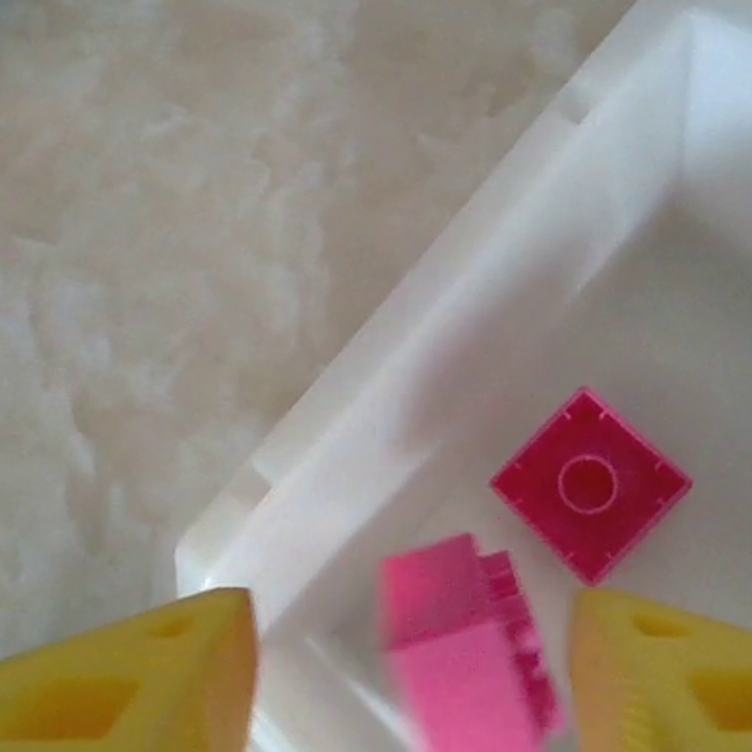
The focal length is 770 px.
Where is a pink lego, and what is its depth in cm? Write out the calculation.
Pixel: (590, 485)
Edge pixels: (537, 433), (642, 536)
Size in the image = √((642 - 537)² + (536 - 433)²) = 147 px
Real size ≈ 3.1 cm
Depth = focal length · real size / size in the image = 770 · 3.1 / 147 = 16.2 cm
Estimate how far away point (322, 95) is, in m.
0.252
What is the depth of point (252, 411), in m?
0.225
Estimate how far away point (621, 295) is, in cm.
19.8
